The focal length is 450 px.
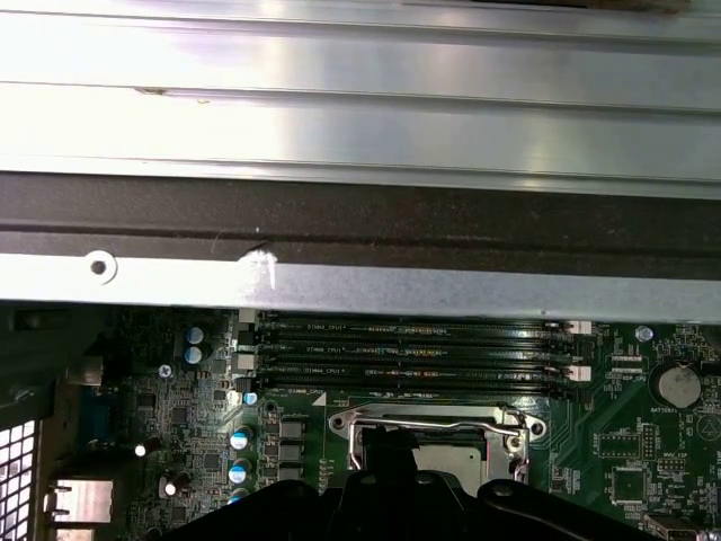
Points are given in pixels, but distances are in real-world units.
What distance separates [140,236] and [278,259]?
0.021 metres

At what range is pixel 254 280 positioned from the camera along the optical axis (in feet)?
0.212

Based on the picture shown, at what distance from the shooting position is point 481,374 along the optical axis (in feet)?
0.689

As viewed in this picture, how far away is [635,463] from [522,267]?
0.203 m

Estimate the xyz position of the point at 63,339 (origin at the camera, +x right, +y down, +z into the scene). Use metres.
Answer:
(-0.097, 0.021, 0.144)

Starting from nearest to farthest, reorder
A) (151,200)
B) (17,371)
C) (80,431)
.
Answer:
(151,200) → (17,371) → (80,431)

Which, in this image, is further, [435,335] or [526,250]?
[435,335]

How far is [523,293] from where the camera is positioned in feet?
0.213

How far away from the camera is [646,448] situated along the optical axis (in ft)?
0.694

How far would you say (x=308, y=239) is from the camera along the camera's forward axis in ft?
0.211

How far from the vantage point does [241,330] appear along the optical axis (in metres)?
0.193

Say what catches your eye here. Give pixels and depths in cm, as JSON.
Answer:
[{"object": "socket", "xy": [451, 434], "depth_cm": 20.6}, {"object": "case wall", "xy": [361, 283], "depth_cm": 6.5}]

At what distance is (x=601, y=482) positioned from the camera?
0.210 meters

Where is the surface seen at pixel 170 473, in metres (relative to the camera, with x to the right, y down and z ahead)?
(-0.089, 0.092, 0.206)

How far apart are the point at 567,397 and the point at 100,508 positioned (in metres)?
0.201

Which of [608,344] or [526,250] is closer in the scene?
[526,250]

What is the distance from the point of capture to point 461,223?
6.4cm

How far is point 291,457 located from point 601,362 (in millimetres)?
154
